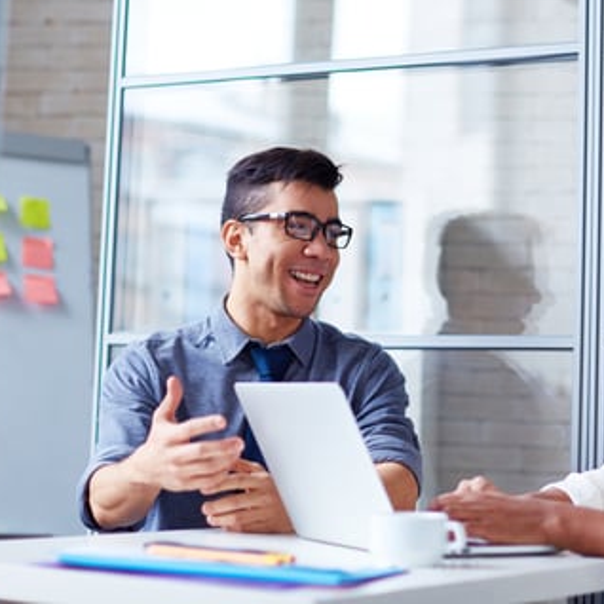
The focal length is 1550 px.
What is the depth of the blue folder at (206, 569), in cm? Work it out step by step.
Endpoints: (56, 562), (382, 579)
Actual size ≈ 33.6 cm
Size in the image = sqrt((382 - 56)^2 + (579 - 562)^2) = 326 px
Depth = focal length * actual size / size in the image = 1550 * 33.6 / 326 = 159.8 cm
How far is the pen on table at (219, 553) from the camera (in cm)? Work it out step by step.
Endpoints: (144, 548), (295, 560)
Actual size ≈ 16.7 cm
Size in the image = sqrt((295 - 144)^2 + (560 - 548)^2) = 151 px
Depth = focal length * actual size / size in the image = 1550 * 16.7 / 151 = 171.4 cm
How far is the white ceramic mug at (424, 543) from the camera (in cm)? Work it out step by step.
Endpoints: (369, 540), (467, 540)
Actual size ≈ 10.8 cm
Size in the image = 467 - 369 = 98 px
Depth = focal length * actual size / size in the image = 1550 * 10.8 / 98 = 170.8 cm
